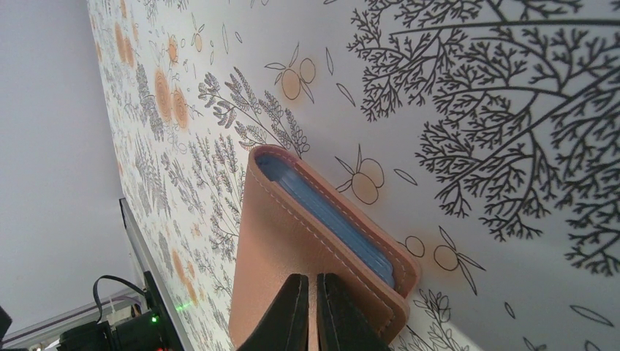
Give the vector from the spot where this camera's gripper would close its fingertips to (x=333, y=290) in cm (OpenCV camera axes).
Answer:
(0.4, -0.6, -1.7)

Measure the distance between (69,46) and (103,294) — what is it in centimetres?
57.8

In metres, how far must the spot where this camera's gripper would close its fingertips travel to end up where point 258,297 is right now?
0.05

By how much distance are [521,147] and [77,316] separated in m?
0.96

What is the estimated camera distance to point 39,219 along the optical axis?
594 millimetres

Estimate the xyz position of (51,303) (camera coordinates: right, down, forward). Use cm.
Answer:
(-57.7, 27.7, 69.0)

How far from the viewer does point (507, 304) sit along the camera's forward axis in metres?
0.07

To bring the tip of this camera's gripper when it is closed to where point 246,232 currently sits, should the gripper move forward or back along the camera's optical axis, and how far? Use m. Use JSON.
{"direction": "forward", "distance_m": 0.030}

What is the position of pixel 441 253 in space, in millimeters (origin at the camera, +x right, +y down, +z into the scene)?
(33, 19, 80)

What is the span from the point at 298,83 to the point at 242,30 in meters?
0.04

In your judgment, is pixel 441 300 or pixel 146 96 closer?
pixel 441 300

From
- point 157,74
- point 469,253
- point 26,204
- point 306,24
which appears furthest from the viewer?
point 26,204

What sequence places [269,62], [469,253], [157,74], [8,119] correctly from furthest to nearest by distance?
[8,119], [157,74], [269,62], [469,253]

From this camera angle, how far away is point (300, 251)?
0.10 metres

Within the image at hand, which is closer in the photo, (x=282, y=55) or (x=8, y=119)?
(x=282, y=55)

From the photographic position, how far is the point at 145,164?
0.38 m

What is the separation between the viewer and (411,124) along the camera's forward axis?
7.9 centimetres

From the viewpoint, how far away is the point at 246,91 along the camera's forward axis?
5.53 inches

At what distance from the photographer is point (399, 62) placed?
0.254 ft

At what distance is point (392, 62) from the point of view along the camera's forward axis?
7.9cm

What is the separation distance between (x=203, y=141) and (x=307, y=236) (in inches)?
5.09

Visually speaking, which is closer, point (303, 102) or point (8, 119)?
point (303, 102)

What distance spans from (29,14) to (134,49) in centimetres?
31.3

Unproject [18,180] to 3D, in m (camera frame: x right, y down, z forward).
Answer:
(-0.511, 0.005, 0.543)

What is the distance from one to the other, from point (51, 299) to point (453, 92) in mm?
911

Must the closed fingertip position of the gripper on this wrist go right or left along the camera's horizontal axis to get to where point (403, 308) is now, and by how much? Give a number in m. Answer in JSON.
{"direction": "right", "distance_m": 0.021}

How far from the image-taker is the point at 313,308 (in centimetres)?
10.2
